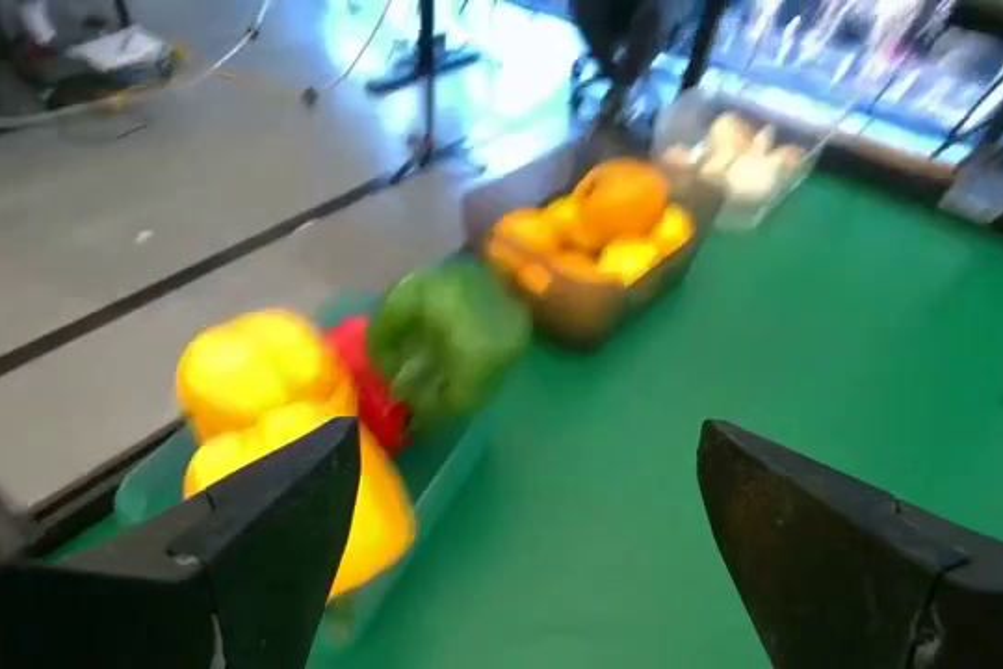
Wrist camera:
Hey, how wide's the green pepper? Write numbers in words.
seven centimetres
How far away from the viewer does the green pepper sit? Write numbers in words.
twenty-eight centimetres
